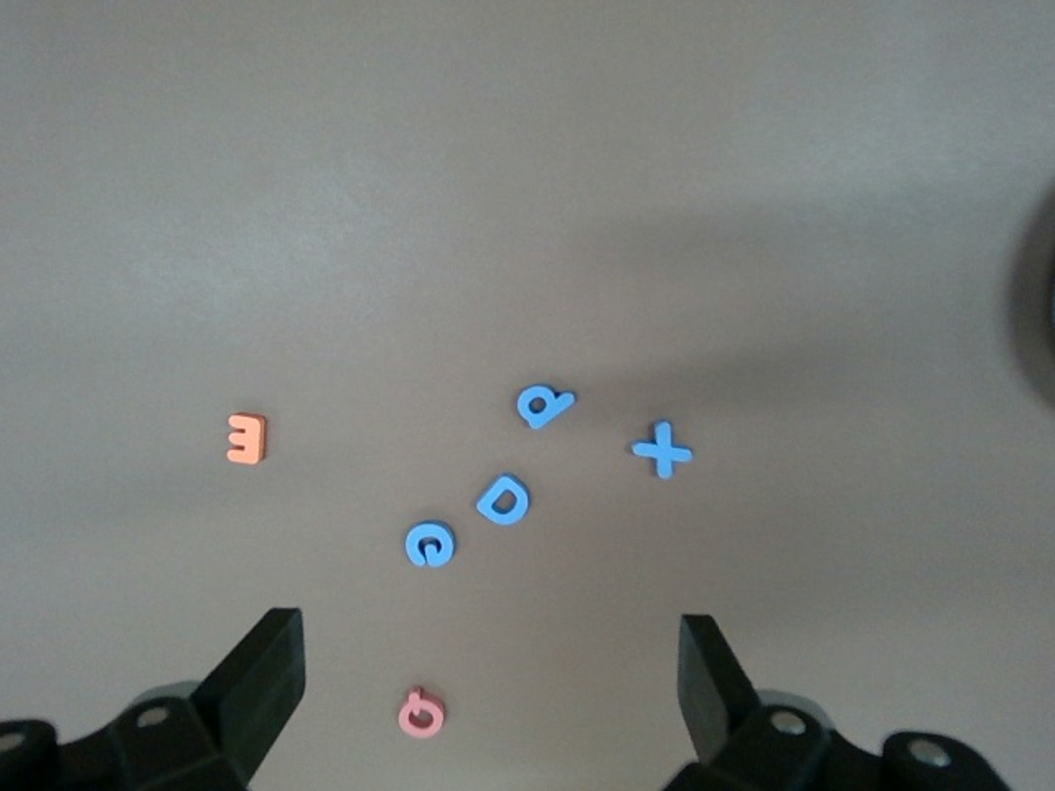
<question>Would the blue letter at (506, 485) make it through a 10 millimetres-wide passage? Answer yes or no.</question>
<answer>No</answer>
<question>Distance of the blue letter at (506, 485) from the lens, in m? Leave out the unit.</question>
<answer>0.422</answer>
